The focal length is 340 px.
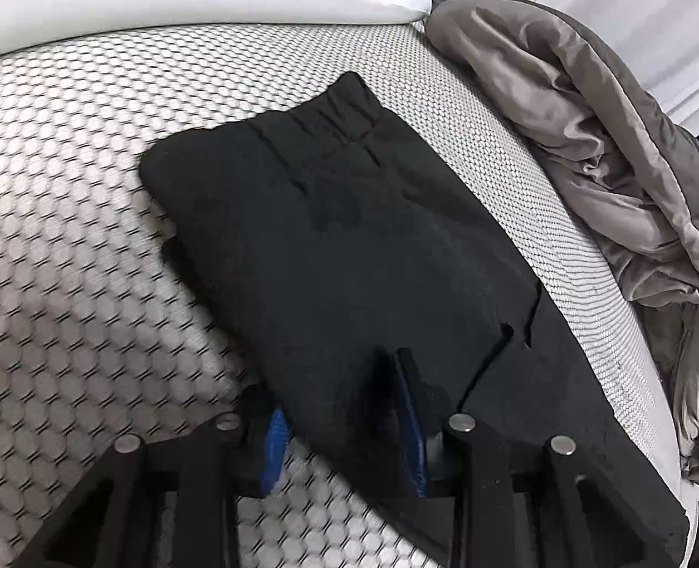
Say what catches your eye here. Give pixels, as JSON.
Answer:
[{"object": "honeycomb-patterned mattress", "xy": [48, 252]}, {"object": "black pants", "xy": [355, 241]}]

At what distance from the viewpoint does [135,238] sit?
12.3 centimetres

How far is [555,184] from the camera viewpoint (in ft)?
1.544

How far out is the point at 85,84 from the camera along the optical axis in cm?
12.7

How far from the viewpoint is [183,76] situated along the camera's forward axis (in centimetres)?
17.0

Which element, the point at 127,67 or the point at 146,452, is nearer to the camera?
the point at 146,452

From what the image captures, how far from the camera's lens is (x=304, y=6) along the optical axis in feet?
0.864

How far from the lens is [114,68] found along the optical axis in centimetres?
14.1

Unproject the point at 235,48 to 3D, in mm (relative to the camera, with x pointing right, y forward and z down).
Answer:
(-88, 209, -182)

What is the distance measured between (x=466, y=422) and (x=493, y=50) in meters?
0.531

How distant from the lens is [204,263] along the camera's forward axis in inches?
5.05

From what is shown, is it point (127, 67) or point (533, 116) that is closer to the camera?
point (127, 67)

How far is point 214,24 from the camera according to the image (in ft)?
0.691

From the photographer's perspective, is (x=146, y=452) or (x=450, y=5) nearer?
(x=146, y=452)

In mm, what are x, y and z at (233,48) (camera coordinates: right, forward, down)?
(-90, 207, -180)

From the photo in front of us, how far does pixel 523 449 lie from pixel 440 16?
1.909ft

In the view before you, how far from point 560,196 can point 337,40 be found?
418mm
